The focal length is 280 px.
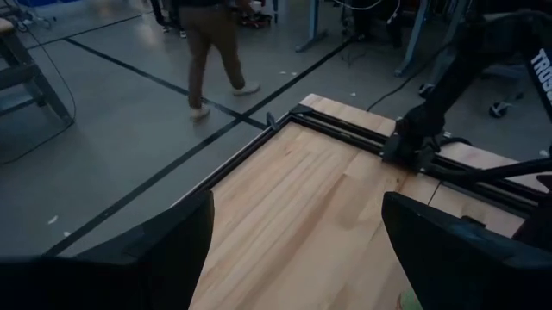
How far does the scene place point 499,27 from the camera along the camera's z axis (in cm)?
39.8

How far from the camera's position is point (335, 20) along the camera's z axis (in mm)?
4224

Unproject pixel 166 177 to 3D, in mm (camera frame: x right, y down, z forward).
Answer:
(-776, 140, 1932)

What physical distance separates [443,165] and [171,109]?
2.377 metres

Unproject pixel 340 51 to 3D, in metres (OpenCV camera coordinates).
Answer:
(0.766, -1.310, 3.423)

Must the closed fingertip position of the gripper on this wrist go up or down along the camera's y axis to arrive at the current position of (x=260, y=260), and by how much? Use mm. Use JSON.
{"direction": "down", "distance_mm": 193}

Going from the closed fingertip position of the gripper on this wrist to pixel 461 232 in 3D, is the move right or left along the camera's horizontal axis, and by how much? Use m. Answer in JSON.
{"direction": "right", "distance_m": 0.037}

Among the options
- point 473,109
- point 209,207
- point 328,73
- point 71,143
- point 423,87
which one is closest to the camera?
point 209,207

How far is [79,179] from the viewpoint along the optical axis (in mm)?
1942

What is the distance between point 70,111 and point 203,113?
4.277ft

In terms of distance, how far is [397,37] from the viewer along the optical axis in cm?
322.2

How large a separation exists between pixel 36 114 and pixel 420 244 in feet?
11.092

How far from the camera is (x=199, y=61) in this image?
2.166 meters

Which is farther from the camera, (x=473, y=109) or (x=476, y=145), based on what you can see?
(x=473, y=109)

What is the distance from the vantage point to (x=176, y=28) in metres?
4.163

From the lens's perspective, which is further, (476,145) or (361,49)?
(361,49)

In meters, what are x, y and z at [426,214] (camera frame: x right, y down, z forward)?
(0.044, 0.017, 0.083)

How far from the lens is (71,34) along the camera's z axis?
4.020m

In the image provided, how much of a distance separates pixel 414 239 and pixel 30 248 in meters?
2.109

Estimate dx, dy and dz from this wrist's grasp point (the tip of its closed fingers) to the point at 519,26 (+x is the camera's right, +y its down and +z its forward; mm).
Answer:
(319, -198, 267)

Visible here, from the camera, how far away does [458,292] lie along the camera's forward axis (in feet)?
0.226

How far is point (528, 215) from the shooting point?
0.626 meters

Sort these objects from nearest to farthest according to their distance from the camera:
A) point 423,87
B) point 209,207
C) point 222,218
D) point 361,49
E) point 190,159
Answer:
point 209,207 < point 222,218 < point 190,159 < point 423,87 < point 361,49

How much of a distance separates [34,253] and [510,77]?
3.927 meters

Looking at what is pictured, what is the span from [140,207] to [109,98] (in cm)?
157.7

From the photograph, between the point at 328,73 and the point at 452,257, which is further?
the point at 328,73

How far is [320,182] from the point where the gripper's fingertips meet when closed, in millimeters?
625
